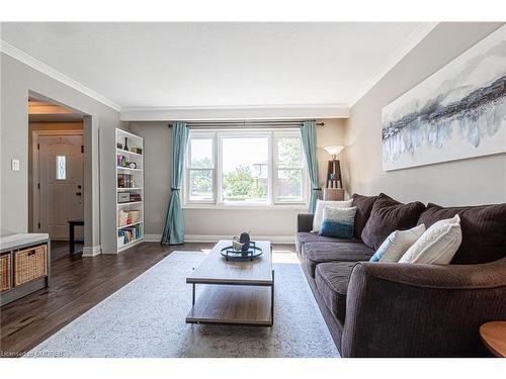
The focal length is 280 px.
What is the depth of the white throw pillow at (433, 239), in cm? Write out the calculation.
Endpoints: (457, 214), (411, 263)
Real span ≈ 34.9 cm
Span in the image = √((457 − 411)² + (263 − 214)²) = 67 px
Distance from the camera = focal length × real span ÷ span in the image = 280 × 34.9 ÷ 67 = 145.9 cm
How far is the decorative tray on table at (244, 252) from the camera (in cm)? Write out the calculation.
Endpoints: (221, 256), (262, 249)
Real span ≈ 37.3 cm
Span in the image = √((262 − 221)² + (256 − 249)²) = 42 px
Distance from the camera = focal length × real span ÷ span in the image = 280 × 37.3 ÷ 42 = 248.7 cm
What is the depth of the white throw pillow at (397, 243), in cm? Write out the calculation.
Endpoints: (369, 261), (424, 224)
Real span ≈ 39.9 cm
Span in the image = √((424 − 369)² + (261 − 224)²) = 66 px
Distance from the camera = focal length × real span ÷ span in the image = 280 × 39.9 ÷ 66 = 169.3 cm
